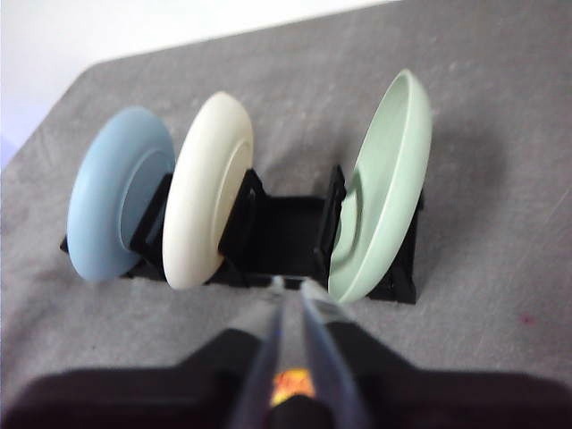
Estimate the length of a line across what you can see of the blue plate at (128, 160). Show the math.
Actual span ~ 19.1 cm
Edge pixels: (85, 278), (148, 110)
Span in the image = sqrt((148 - 85)**2 + (278 - 110)**2) = 179 px
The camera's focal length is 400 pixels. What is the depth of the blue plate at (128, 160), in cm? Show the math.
Distance = focal length * actual span / span in the image = 400 * 19.1 / 179 = 42.7 cm
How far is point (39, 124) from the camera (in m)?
0.889
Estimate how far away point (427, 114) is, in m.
0.269
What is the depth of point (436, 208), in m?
0.418
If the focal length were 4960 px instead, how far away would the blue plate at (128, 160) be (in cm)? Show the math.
Distance = focal length * actual span / span in the image = 4960 * 19.1 / 179 = 529.3 cm
